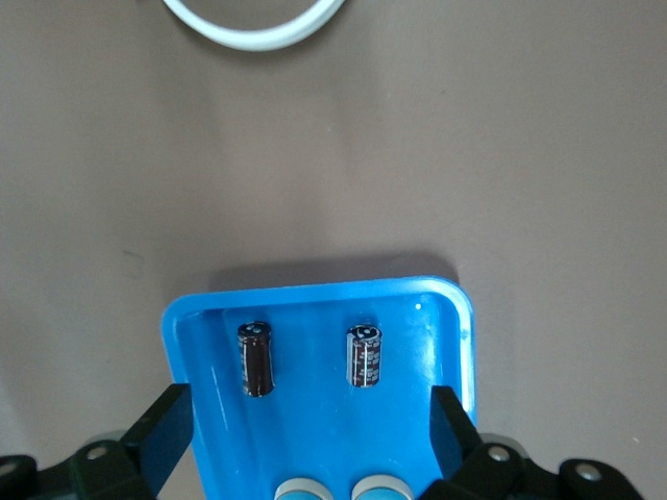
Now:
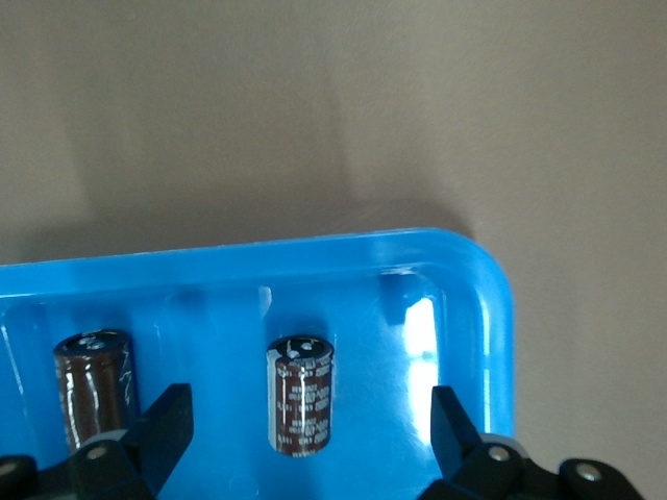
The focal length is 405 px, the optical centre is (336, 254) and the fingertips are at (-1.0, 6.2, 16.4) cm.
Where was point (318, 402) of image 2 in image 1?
[374, 360]
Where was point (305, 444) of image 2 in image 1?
[367, 381]
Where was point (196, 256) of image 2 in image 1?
[305, 289]
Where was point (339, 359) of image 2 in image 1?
[383, 338]
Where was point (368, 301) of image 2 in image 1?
[398, 308]
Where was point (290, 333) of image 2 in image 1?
[358, 324]
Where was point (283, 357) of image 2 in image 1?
[356, 337]
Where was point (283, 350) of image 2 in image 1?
[355, 333]
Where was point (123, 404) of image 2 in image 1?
[268, 361]
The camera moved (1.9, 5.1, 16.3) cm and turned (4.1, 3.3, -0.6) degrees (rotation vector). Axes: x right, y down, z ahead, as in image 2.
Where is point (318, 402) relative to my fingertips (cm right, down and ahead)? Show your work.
Same point in image 1: (374, 360)
Lens distortion: small
Corrected for the turn = (374, 360) rotated by (-4.1, -3.3, 0.6) degrees = (350, 391)
Shift in x = 350 - 318 = 32 px
Pixels from centre = 350 - 336 = 14 px
Depth = (focal length * move right - pixels from centre * move ahead) / shift = (405 * 1.9 - 14 * 16.3) / 32 = (769.5 - 228.2) / 32 = 541.3 / 32 = 16.9 cm
Right of the camera = (x - centre x) * depth / focal length = (318 - 336) * 16.9 / 405 = -0.8 cm
Down from the camera = (y - centre y) * depth / focal length = (402 - 254) * 16.9 / 405 = 6.2 cm
From the fingertips = (right, down, depth) - fingertips = (-0.8, 6.2, 16.9) - (-1.0, 6.2, 16.4) = (0.2, 0.0, 0.5) cm
Between the fingers? yes
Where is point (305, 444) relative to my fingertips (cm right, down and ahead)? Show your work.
Same point in image 1: (367, 381)
Lens distortion: small
Corrected for the turn = (367, 381) rotated by (-4.1, -3.3, 0.6) degrees = (343, 413)
Shift in x = 343 - 305 = 38 px
Pixels from centre = 343 - 336 = 7 px
Depth = (focal length * move right - pixels from centre * move ahead) / shift = (405 * 1.9 - 7 * 16.3) / 38 = (769.5 - 114.1) / 38 = 655.4 / 38 = 17.2 cm
Right of the camera = (x - centre x) * depth / focal length = (305 - 336) * 17.2 / 405 = -1.3 cm
Down from the camera = (y - centre y) * depth / focal length = (444 - 254) * 17.2 / 405 = 8.1 cm
From the fingertips = (right, down, depth) - fingertips = (-1.3, 8.1, 17.2) - (-1.0, 6.2, 16.4) = (-0.3, 1.9, 0.8) cm
Between the fingers? no
